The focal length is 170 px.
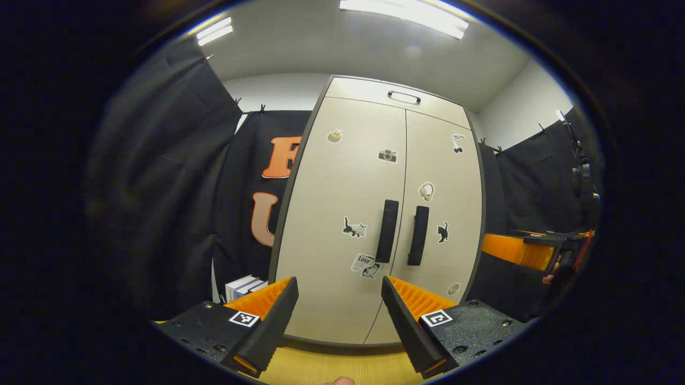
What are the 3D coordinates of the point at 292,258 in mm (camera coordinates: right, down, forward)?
(-110, 165, 353)

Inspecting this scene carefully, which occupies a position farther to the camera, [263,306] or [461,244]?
[461,244]

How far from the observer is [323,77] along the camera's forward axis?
1742mm

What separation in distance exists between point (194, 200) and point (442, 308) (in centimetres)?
105.7

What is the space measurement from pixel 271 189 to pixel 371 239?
0.737m

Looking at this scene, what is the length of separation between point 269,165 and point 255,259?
0.647 meters

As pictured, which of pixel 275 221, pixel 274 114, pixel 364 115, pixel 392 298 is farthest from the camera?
pixel 274 114

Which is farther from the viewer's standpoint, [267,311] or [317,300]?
[317,300]

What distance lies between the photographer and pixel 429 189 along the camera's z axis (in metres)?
0.386

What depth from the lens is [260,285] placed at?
43.4cm

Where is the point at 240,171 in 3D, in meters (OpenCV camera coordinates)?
(-0.629, -0.165, 0.927)

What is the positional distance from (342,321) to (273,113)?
1397 mm

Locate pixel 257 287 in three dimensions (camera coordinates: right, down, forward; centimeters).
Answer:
(-25.6, 32.6, 40.8)

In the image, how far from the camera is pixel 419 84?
5.447ft

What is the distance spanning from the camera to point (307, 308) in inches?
12.70

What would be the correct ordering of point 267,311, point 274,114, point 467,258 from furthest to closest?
point 274,114
point 467,258
point 267,311

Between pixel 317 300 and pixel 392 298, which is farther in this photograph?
pixel 317 300

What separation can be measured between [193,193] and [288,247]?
2.483 feet

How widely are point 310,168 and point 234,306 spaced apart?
0.368 meters

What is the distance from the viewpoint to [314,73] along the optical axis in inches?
69.35

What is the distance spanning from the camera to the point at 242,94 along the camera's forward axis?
65.25 inches

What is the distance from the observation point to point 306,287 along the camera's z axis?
0.337m

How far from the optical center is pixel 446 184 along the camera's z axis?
0.385 meters
